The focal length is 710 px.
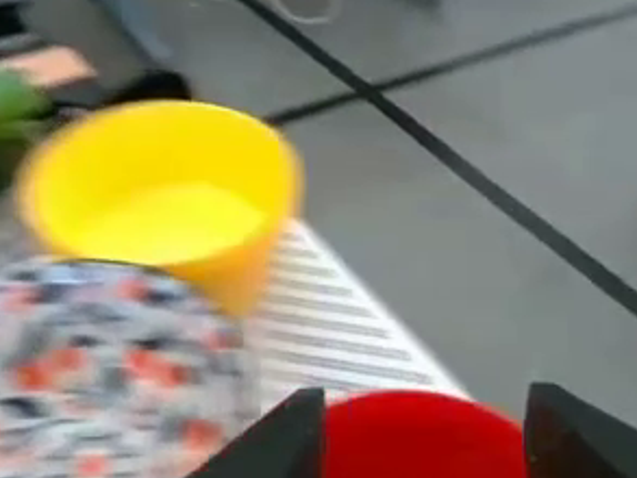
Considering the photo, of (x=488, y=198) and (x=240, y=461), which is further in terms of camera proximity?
(x=488, y=198)

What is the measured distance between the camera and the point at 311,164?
210.0cm

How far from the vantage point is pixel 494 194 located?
2012mm

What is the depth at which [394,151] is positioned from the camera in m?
2.154

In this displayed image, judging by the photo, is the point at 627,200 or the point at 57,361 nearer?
the point at 57,361

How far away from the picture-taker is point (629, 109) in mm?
2367

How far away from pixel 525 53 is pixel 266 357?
255.7cm

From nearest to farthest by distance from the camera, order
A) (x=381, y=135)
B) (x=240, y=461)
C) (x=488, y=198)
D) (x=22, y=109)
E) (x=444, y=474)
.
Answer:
(x=240, y=461), (x=444, y=474), (x=22, y=109), (x=488, y=198), (x=381, y=135)

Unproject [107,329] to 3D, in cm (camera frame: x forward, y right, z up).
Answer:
(27.0, -8.0, -3.5)

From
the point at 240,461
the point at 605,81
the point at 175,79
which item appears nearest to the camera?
the point at 240,461

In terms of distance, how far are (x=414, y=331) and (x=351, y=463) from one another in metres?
1.396

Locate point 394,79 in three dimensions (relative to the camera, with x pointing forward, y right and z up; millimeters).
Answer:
(2444, 263, 539)

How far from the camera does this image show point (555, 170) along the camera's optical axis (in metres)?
2.108

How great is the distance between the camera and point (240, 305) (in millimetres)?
326

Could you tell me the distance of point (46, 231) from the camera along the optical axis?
1.009 ft

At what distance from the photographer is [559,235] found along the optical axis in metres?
1.886

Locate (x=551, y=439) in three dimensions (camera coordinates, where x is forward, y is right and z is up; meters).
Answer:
(0.091, 0.031, -0.027)

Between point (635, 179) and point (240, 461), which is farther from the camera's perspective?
point (635, 179)

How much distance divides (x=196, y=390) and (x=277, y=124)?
2.023m

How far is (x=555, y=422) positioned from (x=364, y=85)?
239.3cm

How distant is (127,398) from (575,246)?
1752 mm

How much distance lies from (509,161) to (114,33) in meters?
1.456

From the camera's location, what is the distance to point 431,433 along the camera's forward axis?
0.805 ft
